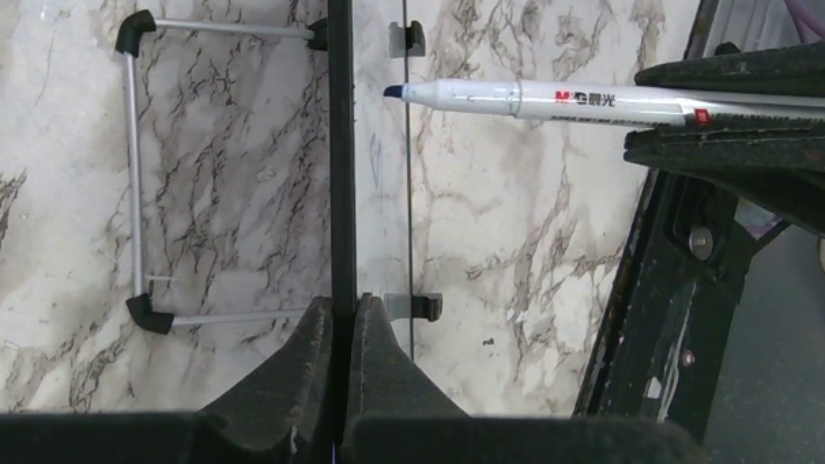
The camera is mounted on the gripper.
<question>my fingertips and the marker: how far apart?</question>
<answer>~8.9 centimeters</answer>
